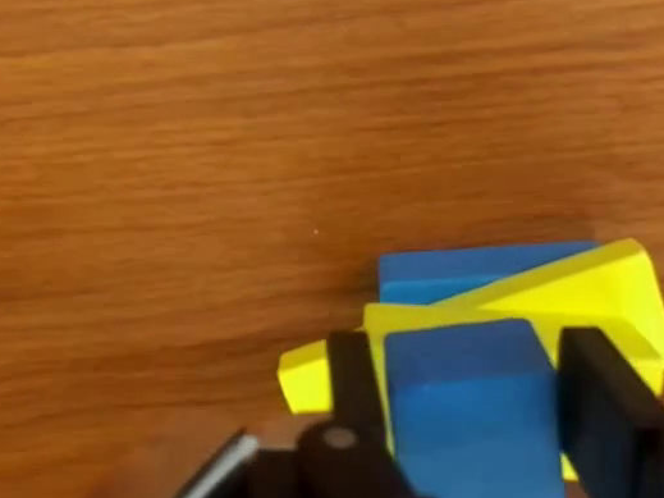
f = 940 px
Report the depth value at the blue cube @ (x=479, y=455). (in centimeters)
The blue cube @ (x=479, y=455) sits about 16.9 centimeters away.

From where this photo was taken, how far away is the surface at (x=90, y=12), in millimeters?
Roughly 255 millimeters from the viewpoint.

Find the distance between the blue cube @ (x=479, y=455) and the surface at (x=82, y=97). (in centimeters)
Estimated: 15.5 centimeters.

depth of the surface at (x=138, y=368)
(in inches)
That's 11.2 inches.

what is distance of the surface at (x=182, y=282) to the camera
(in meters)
Close to 0.276 meters.

